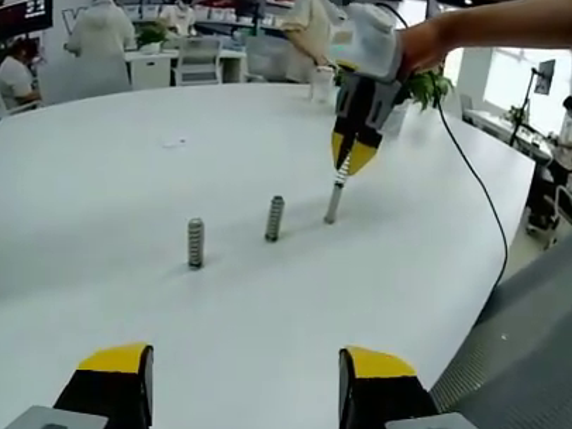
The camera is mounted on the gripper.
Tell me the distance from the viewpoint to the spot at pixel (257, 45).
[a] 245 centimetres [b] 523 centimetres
a
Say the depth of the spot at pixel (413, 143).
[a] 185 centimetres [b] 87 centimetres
b
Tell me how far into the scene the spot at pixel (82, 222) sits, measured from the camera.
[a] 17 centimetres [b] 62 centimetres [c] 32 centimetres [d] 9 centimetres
c
